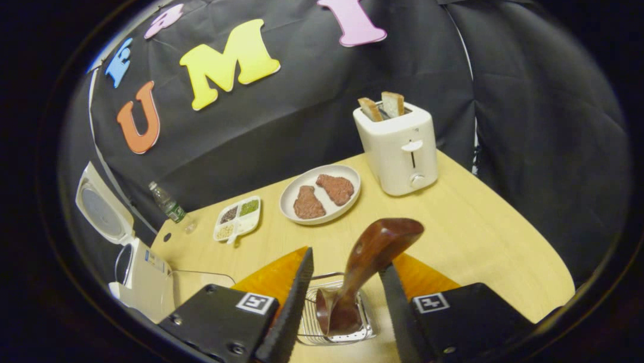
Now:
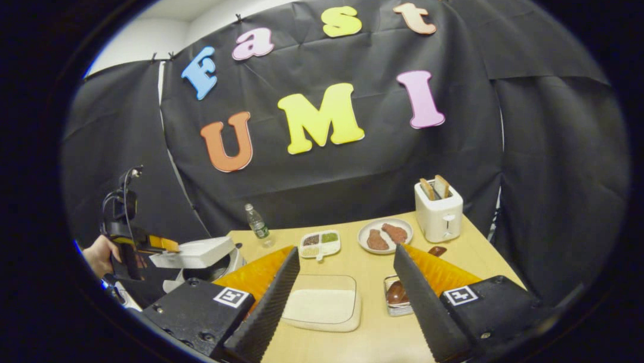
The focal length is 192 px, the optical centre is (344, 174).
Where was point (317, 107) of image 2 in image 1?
[221, 50]
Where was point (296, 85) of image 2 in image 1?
[199, 37]
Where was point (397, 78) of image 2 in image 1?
[319, 2]
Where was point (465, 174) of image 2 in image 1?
[428, 101]
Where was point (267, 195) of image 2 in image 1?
[185, 168]
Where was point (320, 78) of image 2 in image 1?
[225, 23]
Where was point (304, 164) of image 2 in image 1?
[213, 120]
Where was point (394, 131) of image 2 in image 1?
[318, 54]
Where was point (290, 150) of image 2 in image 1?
[194, 106]
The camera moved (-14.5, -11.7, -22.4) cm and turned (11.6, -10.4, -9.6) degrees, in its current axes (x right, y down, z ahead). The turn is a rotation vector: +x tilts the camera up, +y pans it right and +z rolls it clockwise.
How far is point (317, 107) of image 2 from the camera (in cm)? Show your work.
Same point in image 1: (221, 50)
Lens distortion: too large to triangulate
Depth by eye ≈ 81.8 cm
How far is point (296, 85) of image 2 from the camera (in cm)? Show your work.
Same point in image 1: (199, 37)
Lens distortion: too large to triangulate
Depth by eye ≈ 78.2 cm
